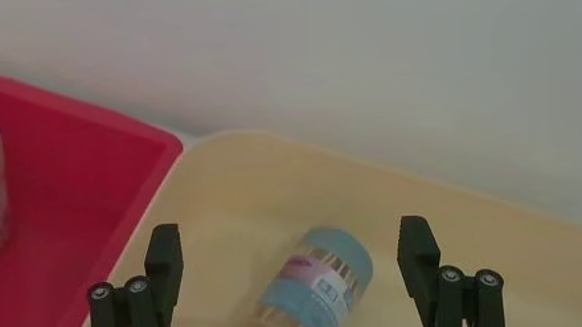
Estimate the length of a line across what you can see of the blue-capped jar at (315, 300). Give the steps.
Real span ≈ 4.7 cm
Endpoints: (274, 275), (345, 319)
Span in pixels = √((345 - 274)² + (319 - 275)²) = 84 px
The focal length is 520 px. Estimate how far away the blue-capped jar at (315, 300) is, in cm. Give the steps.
Depth = focal length × real span / span in pixels = 520 × 4.7 / 84 = 29.1 cm
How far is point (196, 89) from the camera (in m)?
0.425
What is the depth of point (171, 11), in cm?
38.8
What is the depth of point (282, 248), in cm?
36.2
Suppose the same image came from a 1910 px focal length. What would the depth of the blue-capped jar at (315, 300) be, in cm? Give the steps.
Depth = focal length × real span / span in pixels = 1910 × 4.7 / 84 = 106.9 cm
